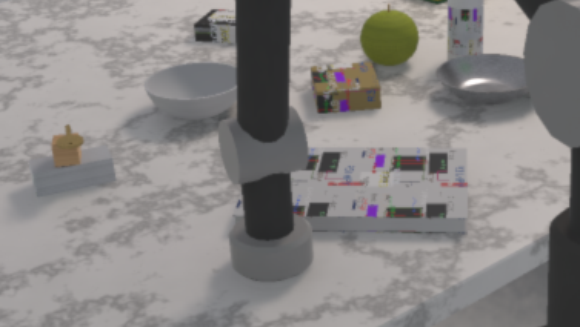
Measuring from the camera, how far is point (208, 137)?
3.938 feet

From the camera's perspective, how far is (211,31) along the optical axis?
1483 mm

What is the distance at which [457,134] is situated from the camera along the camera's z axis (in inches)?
45.88

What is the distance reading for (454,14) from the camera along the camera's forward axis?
1325mm

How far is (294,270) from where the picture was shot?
914 millimetres

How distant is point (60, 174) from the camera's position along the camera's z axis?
42.96 inches

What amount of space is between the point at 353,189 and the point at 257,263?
0.162m

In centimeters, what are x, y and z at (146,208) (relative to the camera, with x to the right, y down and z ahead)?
(-14.3, 4.5, 105.6)

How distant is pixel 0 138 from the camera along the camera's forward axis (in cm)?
123.3

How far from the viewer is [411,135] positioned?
1169mm

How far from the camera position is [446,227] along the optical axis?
3.183 ft

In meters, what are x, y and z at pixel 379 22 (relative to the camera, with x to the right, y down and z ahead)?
(0.113, -0.179, 1.331)

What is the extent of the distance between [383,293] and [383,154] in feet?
0.784

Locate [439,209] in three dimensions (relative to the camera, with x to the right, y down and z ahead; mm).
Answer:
(140, 43, 978)
